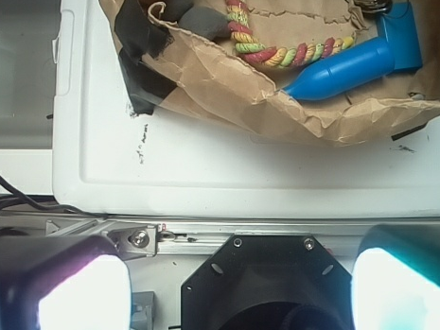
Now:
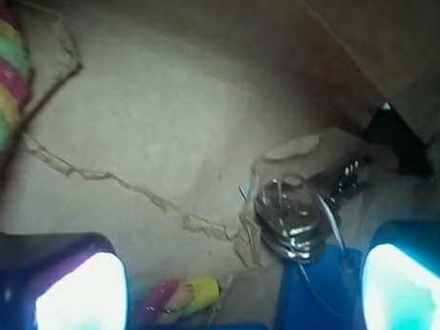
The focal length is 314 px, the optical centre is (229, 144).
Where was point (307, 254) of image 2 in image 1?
[384, 8]
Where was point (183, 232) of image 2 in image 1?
[325, 25]
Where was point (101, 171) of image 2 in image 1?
[281, 10]
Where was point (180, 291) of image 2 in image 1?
[336, 41]
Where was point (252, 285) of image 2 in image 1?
[365, 36]
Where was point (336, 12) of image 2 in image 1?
out of view
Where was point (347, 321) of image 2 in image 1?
[413, 31]
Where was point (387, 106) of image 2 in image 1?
out of view
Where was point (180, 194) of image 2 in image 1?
[318, 9]
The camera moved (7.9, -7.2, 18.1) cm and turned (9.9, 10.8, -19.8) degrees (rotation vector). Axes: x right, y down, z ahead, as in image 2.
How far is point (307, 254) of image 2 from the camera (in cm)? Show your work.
Same point in image 1: (384, 8)
Lens distortion: too large to triangulate
Depth ~ 12.6 cm
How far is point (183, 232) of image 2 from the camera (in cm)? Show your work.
Same point in image 1: (325, 25)
Lens distortion: small
Without the rotation = (325, 25) rotated by (-9.9, -10.8, 19.8) degrees = (284, 113)
Shift in y = 113 - 232 = -119 px
Pixels from centre = 113 - 144 = -31 px
Depth = (focal length * move down - pixels from centre * move ahead) / shift = (314 * (-7.2) - (-31) * 18.1) / (-119) = (-2260.8 - (-561.1)) / (-119) = -1699.7 / (-119) = 14.3 cm
